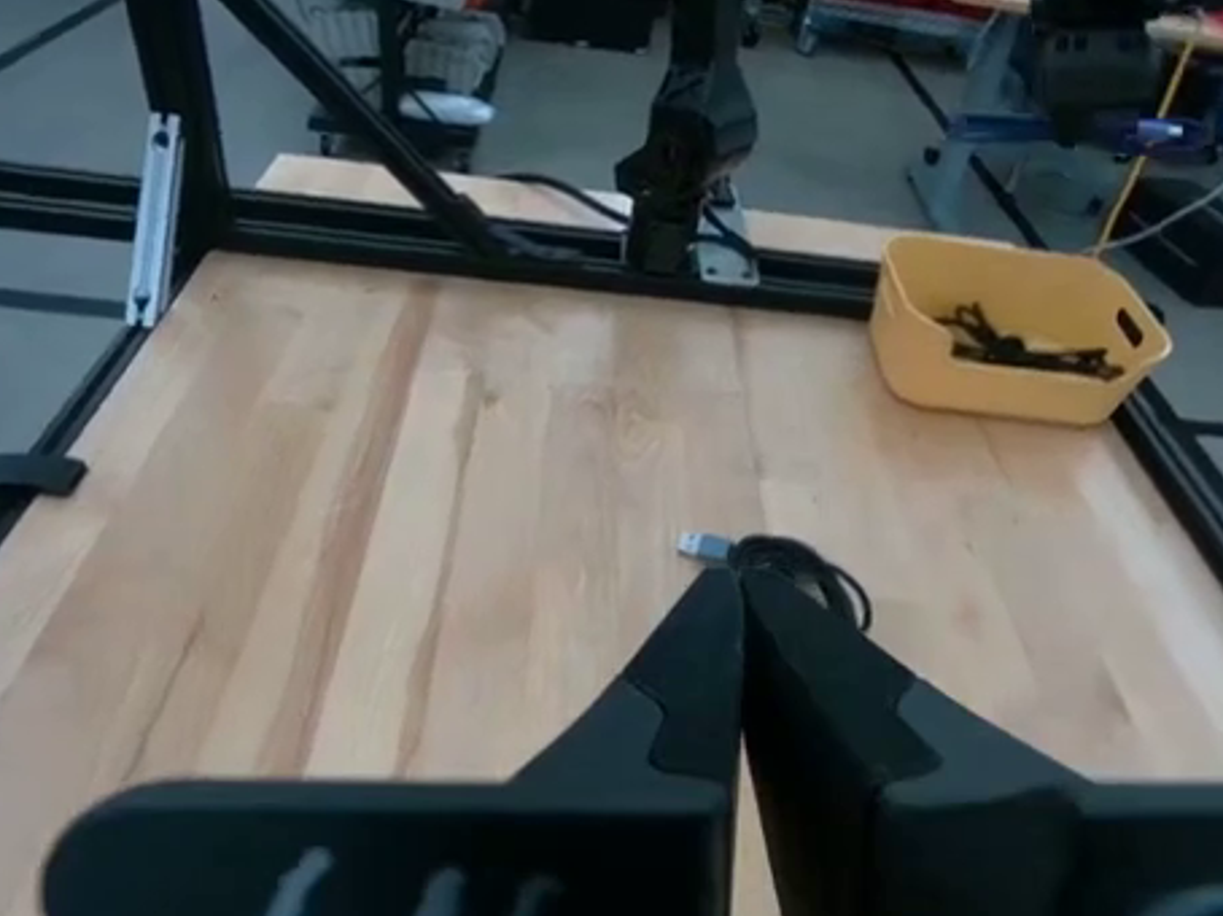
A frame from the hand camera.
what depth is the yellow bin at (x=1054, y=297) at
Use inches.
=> 27.8 inches
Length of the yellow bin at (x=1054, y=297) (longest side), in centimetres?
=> 21.1 centimetres
